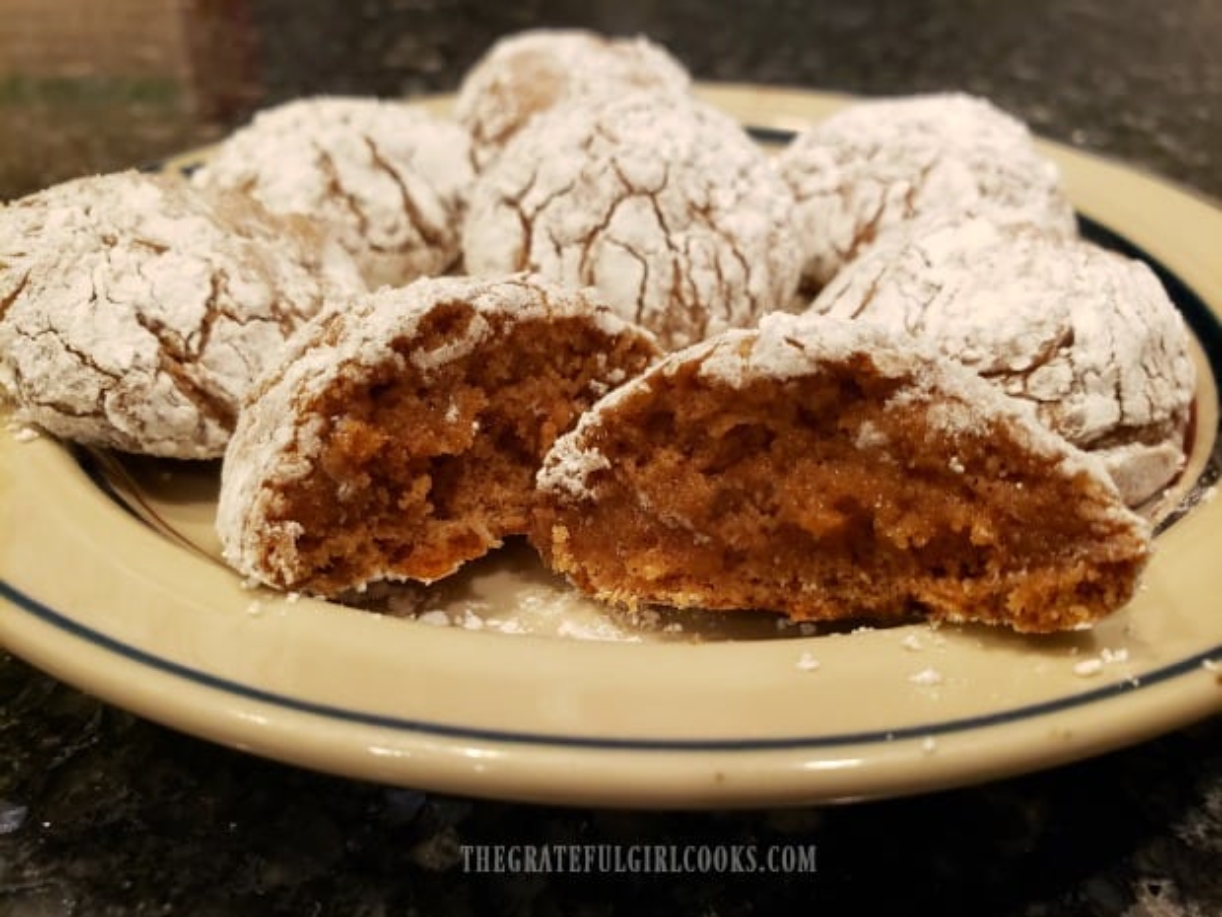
the crinkle cookie at (834,486) major axis length (millimetres)	53
measured depth of the crinkle cookie at (834,486) (millimetres)	159
